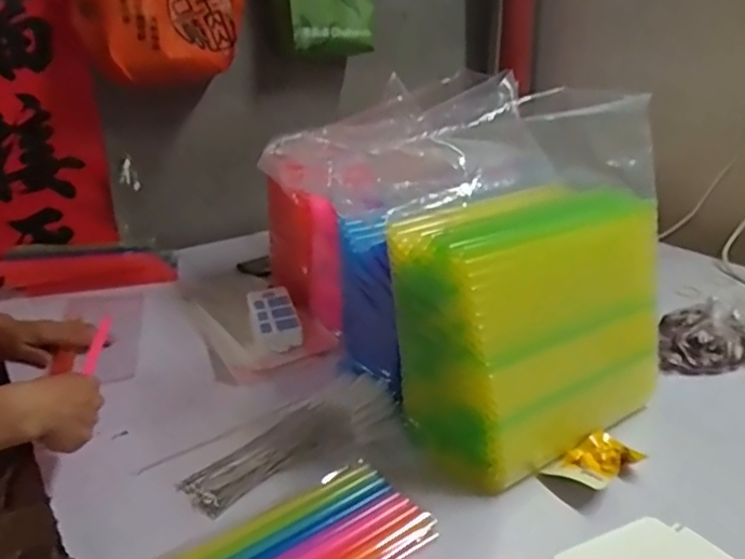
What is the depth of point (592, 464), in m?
0.675
